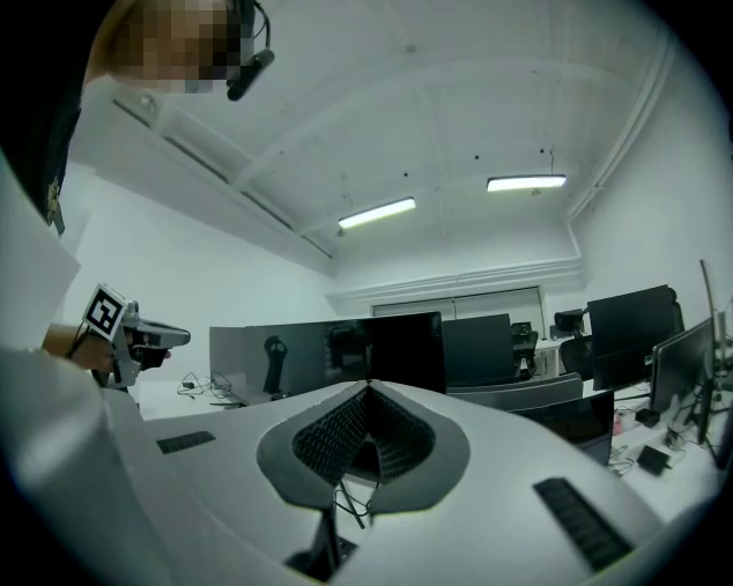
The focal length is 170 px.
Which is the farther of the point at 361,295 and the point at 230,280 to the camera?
the point at 361,295

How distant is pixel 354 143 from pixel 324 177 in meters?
0.724

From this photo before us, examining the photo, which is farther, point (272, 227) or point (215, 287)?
point (272, 227)

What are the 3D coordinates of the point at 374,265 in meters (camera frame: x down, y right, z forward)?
(-0.626, 0.169, 3.906)

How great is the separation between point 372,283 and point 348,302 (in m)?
0.800

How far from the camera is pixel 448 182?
2208mm

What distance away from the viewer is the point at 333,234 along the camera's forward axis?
3826mm

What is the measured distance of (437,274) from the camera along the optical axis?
9.671ft

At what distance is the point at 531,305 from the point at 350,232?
4103 millimetres

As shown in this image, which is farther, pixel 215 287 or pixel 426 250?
pixel 426 250

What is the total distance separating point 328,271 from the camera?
13.989 ft

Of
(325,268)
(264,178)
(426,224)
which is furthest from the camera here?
(325,268)

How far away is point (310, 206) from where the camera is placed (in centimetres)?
298.2

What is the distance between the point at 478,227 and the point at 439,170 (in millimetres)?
1467

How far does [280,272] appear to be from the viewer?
2.858m

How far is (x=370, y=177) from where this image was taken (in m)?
2.417

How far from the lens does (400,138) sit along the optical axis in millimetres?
1787

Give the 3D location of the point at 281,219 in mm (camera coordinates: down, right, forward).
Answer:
(-1435, -1651, 3069)

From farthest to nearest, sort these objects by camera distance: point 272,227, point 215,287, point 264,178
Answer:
point 272,227 > point 264,178 > point 215,287

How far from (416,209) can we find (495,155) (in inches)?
63.59

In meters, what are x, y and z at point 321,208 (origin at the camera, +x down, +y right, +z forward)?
(-1.583, -0.838, 3.052)

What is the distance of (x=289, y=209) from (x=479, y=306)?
13.750 feet

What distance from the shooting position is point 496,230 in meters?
2.817
